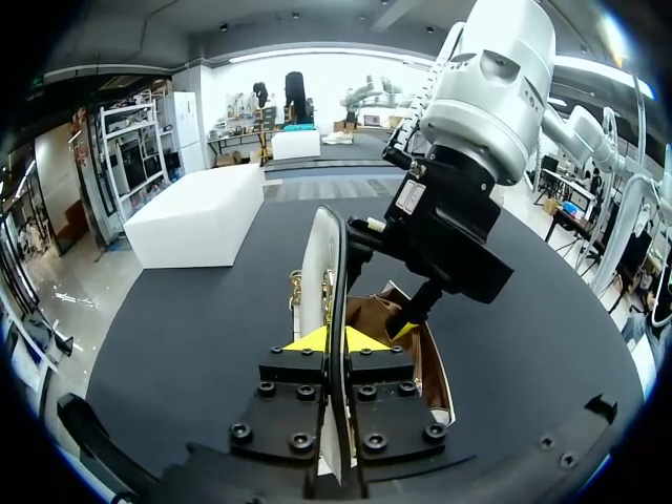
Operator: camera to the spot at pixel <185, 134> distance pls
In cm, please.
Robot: 364.4 cm.
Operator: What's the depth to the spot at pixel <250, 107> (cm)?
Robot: 443.3 cm.
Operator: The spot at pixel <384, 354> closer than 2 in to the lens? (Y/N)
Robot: N.
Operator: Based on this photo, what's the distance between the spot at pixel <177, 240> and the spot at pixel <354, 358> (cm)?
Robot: 51.1 cm.
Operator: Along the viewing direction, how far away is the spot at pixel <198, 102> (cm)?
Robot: 377.8 cm.
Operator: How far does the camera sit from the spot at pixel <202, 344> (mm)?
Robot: 304 mm.
